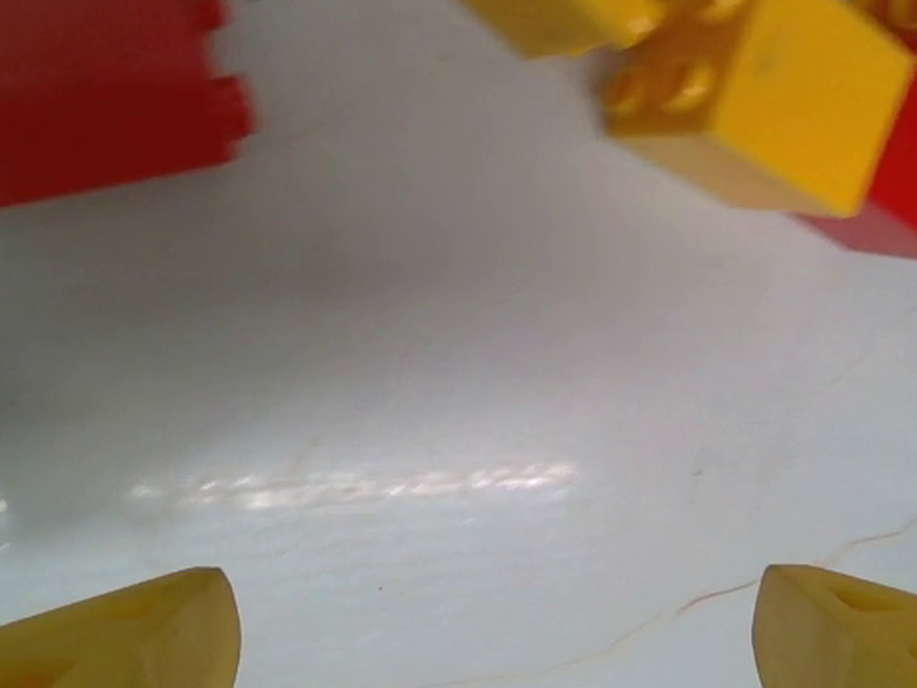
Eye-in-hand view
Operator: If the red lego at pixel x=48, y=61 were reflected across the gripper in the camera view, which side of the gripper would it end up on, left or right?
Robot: right
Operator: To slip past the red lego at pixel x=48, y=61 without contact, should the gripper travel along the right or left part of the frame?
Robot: right
